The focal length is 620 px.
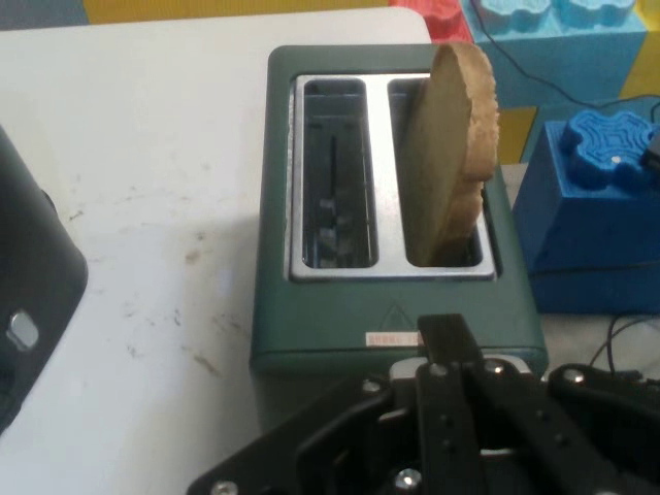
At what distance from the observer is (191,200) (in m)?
0.505

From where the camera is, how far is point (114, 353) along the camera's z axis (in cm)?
42.4

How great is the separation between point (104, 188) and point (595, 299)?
2.894 ft

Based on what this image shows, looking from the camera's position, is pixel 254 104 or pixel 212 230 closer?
pixel 212 230

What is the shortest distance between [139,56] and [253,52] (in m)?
0.109

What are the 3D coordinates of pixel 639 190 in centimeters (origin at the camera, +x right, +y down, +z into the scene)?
(42.3, -7.7, 86.1)

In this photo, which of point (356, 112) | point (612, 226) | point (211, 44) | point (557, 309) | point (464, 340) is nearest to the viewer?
point (464, 340)

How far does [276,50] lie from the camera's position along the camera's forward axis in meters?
0.374

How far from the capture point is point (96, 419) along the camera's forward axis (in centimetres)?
39.7

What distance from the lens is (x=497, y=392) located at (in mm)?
128

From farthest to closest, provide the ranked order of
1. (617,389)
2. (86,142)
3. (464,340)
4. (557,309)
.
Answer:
(557,309), (86,142), (464,340), (617,389)

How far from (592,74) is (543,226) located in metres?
0.357

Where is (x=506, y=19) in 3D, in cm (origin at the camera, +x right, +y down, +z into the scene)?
(28.9, -37.5, 103.5)

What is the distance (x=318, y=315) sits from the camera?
0.266m

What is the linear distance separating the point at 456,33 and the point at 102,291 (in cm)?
66.6

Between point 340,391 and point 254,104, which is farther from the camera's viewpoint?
point 254,104

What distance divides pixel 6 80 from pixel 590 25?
90.9 cm

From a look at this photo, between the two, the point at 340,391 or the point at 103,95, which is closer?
the point at 340,391

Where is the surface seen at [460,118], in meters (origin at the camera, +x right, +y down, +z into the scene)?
(0.059, -0.059, 0.286)

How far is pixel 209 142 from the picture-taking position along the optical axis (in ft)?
1.787

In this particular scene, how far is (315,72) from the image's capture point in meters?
0.360

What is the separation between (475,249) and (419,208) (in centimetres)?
5.0

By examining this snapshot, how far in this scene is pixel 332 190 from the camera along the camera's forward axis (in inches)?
16.27
